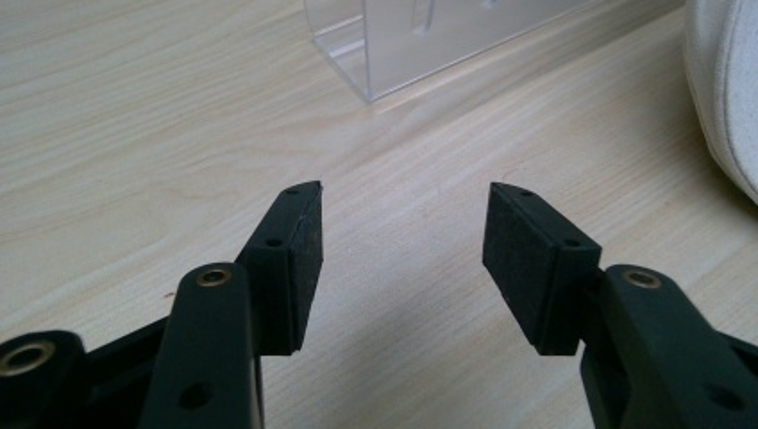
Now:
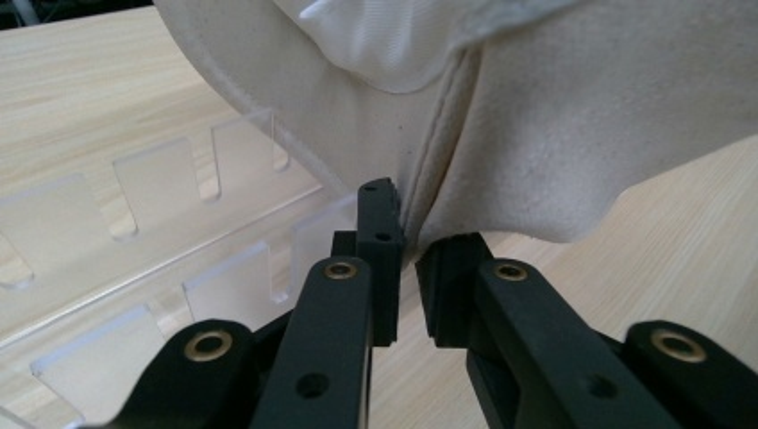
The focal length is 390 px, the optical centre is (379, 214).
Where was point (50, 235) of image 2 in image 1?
out of view
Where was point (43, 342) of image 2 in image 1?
[350, 35]
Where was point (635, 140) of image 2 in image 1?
out of view
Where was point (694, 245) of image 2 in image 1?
out of view
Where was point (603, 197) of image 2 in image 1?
out of view
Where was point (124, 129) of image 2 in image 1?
out of view
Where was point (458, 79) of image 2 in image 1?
moved
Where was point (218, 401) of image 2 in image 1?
on the gripper
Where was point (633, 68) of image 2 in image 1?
out of view
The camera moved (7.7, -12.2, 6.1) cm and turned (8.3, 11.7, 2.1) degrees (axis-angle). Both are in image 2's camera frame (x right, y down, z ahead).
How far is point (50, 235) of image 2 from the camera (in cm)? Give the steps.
Same point in image 1: out of view, so can't triangulate
Depth ≈ 14.7 cm
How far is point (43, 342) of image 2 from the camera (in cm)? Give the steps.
Same point in image 1: (350, 35)
Lens distortion: small
Without the rotation = (350, 35) rotated by (-8.3, -11.7, -2.1) degrees = (266, 97)
Disparity in y = 97 − 342 = -245 px
Pixels from centre = 97 − 214 = -117 px
Depth = (focal length × move down − pixels from centre × move ahead) ÷ disparity = (390 × (-12.2) − (-117) × 6.1) ÷ (-245) = (-4758 − (-713.7)) ÷ (-245) = -4044.3 ÷ (-245) = 16.5 cm
